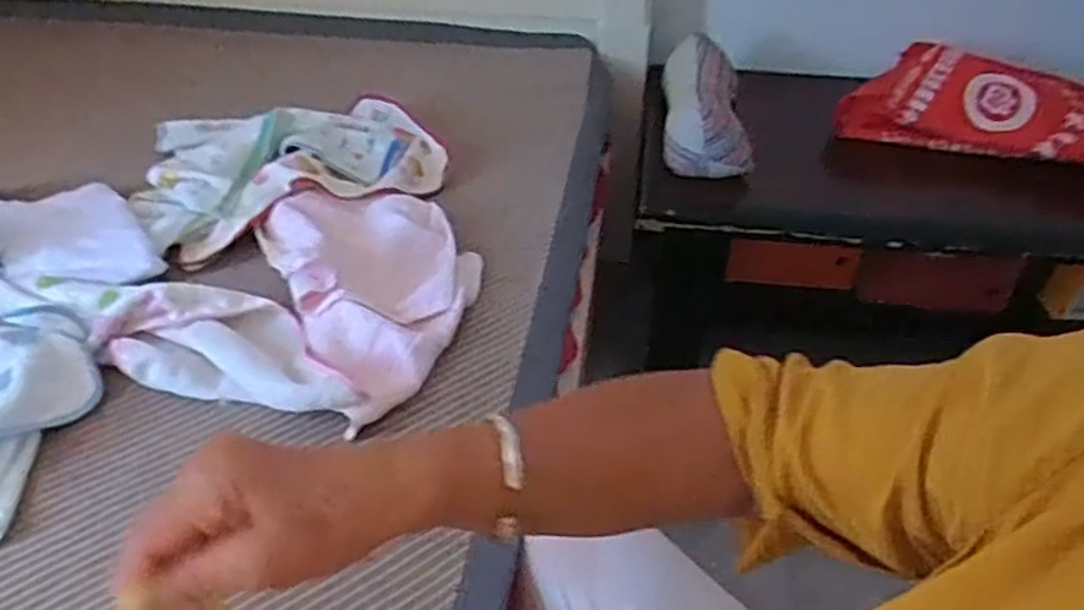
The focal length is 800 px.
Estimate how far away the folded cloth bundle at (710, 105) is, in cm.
118.7
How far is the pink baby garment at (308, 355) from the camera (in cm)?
84.4
